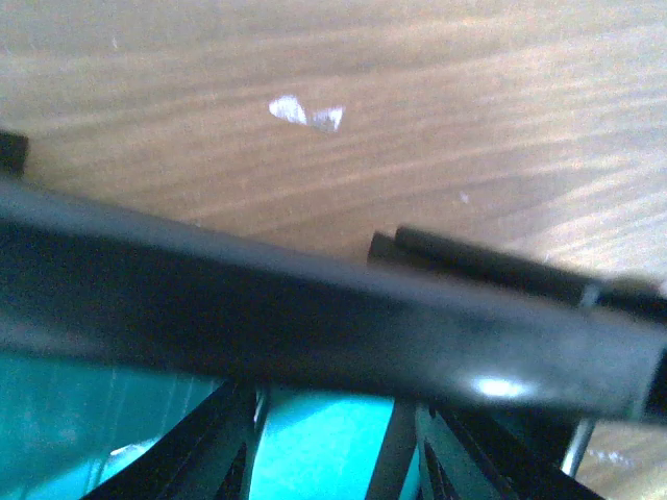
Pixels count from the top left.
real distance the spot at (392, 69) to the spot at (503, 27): 3.4cm
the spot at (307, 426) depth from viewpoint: 11.2cm
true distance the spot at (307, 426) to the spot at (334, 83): 9.1cm
